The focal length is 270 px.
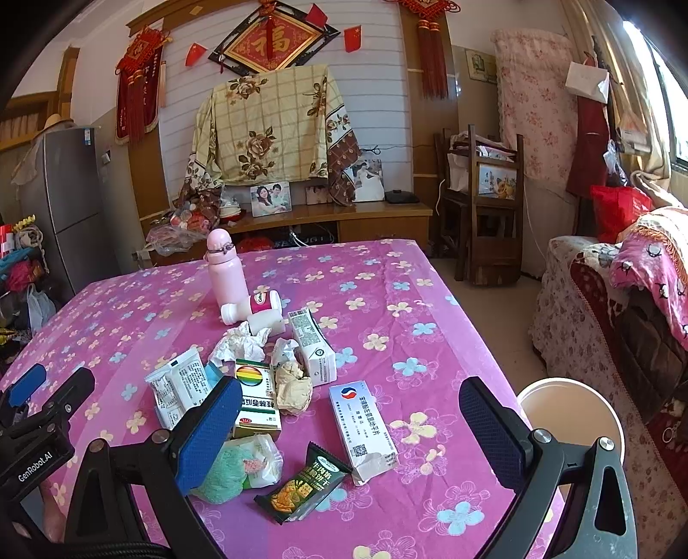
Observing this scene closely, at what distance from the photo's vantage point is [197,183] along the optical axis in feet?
4.313

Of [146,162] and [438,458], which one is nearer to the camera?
[438,458]

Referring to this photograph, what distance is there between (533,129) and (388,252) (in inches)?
54.54

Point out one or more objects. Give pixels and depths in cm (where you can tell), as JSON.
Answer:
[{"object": "milk carton", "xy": [312, 344], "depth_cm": 32.9}, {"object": "pink flowered table", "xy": [387, 293], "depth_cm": 53.0}, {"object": "white medicine box", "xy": [361, 426], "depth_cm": 25.7}, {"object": "tipped yogurt bottle", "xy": [254, 303], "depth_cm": 44.6}, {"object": "sofa", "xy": [619, 307]}, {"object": "white bin", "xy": [568, 413]}]

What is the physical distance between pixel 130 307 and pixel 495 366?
0.869 meters

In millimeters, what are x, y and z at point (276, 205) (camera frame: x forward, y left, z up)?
(1529, 440, 620)

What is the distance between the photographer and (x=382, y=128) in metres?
1.439

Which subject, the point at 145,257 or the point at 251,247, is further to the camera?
the point at 145,257

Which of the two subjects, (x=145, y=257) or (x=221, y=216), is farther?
(x=145, y=257)

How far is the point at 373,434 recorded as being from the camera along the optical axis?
0.247 metres

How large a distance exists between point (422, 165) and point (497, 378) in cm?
165.1

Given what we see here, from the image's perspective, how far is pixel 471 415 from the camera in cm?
9.4

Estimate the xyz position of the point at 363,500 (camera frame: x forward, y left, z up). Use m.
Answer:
(0.201, -0.016, -0.184)

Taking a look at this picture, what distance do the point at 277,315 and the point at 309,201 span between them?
141.5cm

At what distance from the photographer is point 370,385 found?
33.2 centimetres

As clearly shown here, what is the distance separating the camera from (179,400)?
0.256 metres

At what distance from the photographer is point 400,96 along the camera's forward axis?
132.1 cm

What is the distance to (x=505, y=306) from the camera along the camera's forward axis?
1230mm
